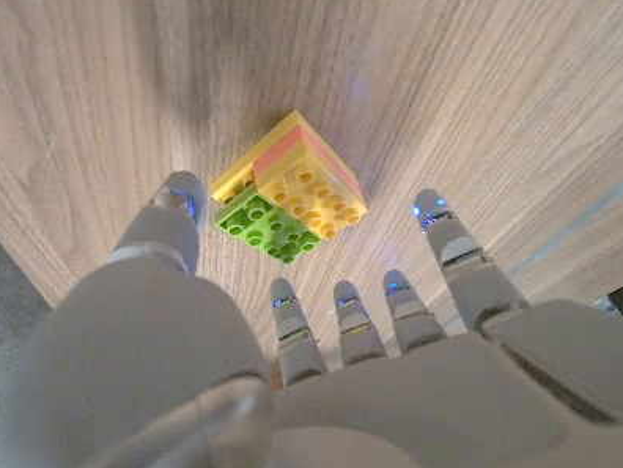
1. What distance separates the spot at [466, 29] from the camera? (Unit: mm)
175
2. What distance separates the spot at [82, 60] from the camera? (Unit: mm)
136
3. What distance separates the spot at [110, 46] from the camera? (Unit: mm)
136
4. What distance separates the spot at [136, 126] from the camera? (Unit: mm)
164
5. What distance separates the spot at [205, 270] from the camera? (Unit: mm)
271
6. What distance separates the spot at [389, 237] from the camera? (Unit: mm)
297
